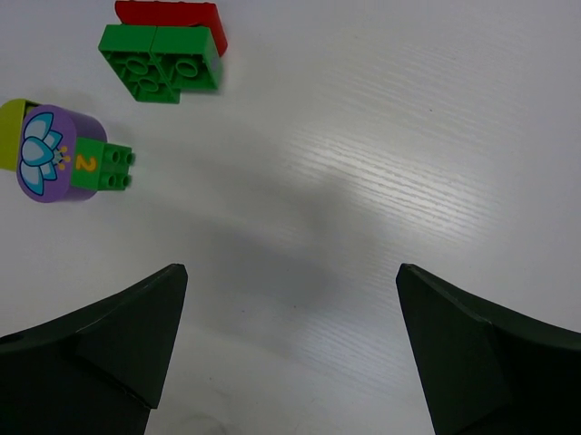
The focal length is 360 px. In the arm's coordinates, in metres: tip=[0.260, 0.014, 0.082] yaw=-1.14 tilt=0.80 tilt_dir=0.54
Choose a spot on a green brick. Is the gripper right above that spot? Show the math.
Green brick: at (102, 165)
Going straight down, the gripper lands at: (307, 244)
Offset right in the picture ≈ -0.127 m
Offset up in the picture ≈ 0.053 m
Picture right, in the arm's axes = (cos(yaw), sin(yaw)) = (cos(-1.14), sin(-1.14)) = (0.418, -0.909)
Picture up, in the arm's axes = (-sin(yaw), cos(yaw)) = (0.909, 0.418)
Move = offset right * picture right + offset up * picture up = -0.127 * (0.418, -0.909) + 0.053 * (0.909, 0.418) = (-0.005, 0.138) m
Target = tip + move = (0.260, 0.014) + (-0.005, 0.138) = (0.255, 0.152) m
Distance to move = sqrt((-0.005)^2 + 0.138^2) = 0.138 m
Lined up (within 0.02 m)? 0.138 >= 0.02, so no
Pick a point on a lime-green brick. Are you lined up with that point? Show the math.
Lime-green brick: at (184, 52)
Going straight down, the gripper lands at: (307, 244)
Offset right in the picture ≈ -0.065 m
Offset up in the picture ≈ 0.114 m
Picture right, in the arm's axes = (cos(yaw), sin(yaw)) = (cos(-1.14), sin(-1.14)) = (0.418, -0.909)
Picture up, in the arm's axes = (-sin(yaw), cos(yaw)) = (0.909, 0.418)
Move = offset right * picture right + offset up * picture up = -0.065 * (0.418, -0.909) + 0.114 * (0.909, 0.418) = (0.076, 0.107) m
Target = tip + move = (0.260, 0.014) + (0.076, 0.107) = (0.336, 0.121) m
Distance to move = sqrt(0.076^2 + 0.107^2) = 0.131 m
Lined up (within 0.02 m)? 0.131 >= 0.02, so no
